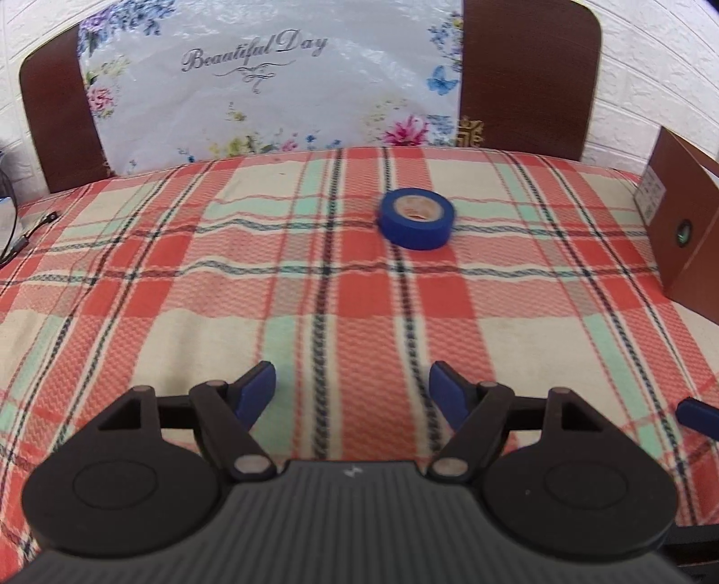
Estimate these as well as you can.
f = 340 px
(1) Planning a pinch grasp on the blue tape roll @ (413, 218): how wide is it?
Solution: 2.0 in
